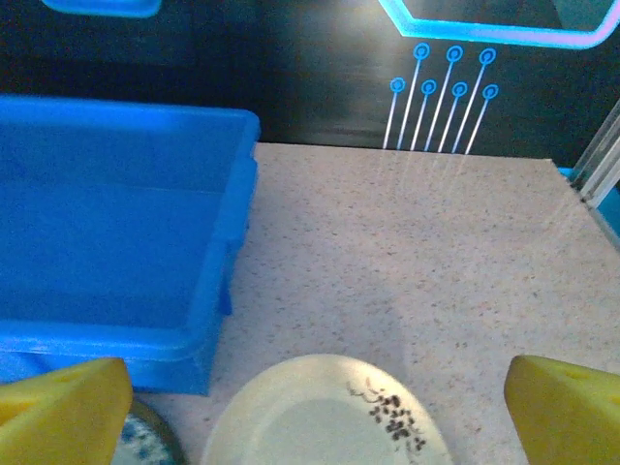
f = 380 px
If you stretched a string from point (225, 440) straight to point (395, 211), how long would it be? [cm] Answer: 27.6
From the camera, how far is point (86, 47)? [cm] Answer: 42.0
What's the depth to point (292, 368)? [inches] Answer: 10.8
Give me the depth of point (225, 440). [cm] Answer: 24.6
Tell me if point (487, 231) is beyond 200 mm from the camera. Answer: Yep.
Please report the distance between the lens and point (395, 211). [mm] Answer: 415
